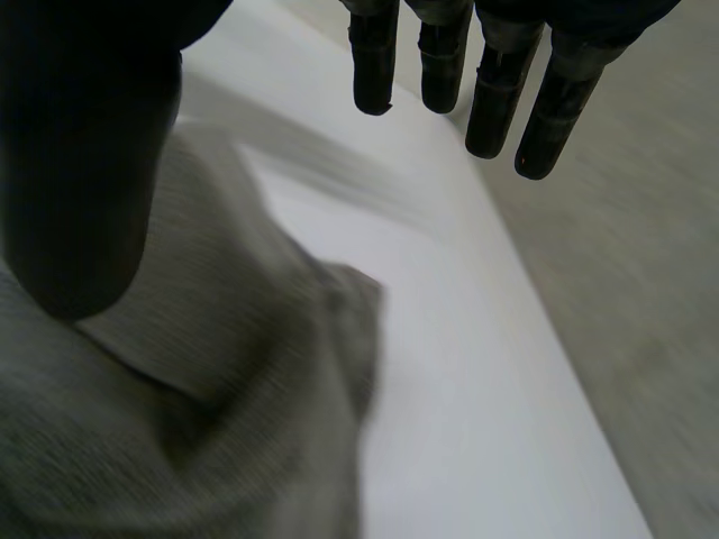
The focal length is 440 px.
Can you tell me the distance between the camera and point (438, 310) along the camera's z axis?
0.493 metres

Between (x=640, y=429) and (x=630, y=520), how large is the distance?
0.113 m

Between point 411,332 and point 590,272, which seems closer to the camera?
point 411,332

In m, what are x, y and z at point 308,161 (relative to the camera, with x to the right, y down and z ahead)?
(-0.051, -0.114, 0.482)

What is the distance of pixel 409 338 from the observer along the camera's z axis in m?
0.430

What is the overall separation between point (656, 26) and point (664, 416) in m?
0.574

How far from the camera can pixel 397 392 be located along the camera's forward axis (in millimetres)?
378

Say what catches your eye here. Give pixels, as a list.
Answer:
- towel (147, 417)

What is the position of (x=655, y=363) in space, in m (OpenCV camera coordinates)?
(0.399, 0.130, 0.583)

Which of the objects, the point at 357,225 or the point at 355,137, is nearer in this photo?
the point at 357,225

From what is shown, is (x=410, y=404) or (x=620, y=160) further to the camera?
(x=620, y=160)

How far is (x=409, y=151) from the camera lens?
2.260 feet

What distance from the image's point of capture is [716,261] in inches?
21.95

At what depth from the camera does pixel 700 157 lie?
0.593 m

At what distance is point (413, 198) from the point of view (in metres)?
0.606

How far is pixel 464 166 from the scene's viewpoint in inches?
32.81

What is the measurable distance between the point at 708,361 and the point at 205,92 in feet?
2.181

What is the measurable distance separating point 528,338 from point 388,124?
382 mm
